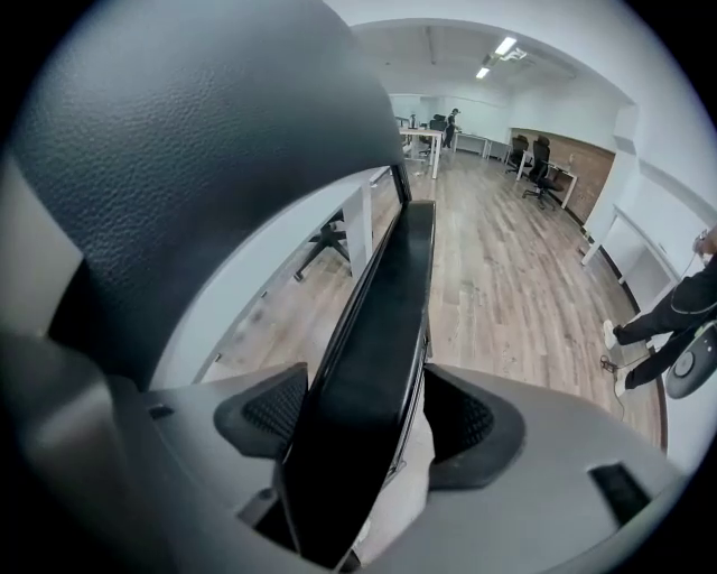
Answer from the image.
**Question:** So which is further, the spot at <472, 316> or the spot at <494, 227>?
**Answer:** the spot at <494, 227>

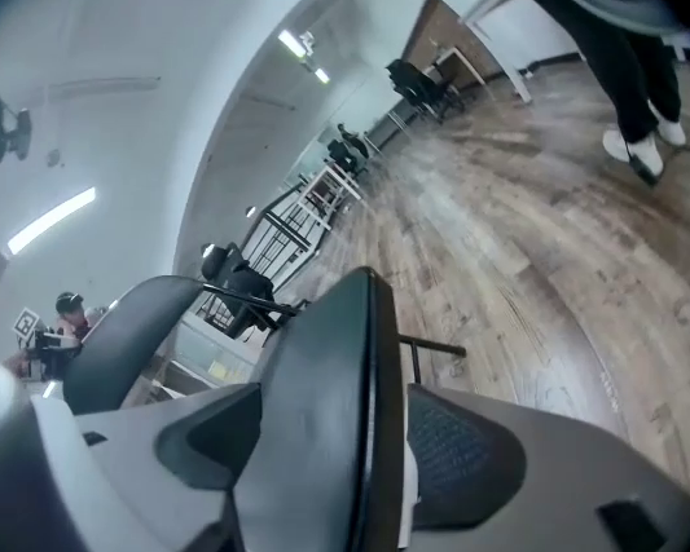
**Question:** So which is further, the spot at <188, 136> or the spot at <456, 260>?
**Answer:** the spot at <188, 136>

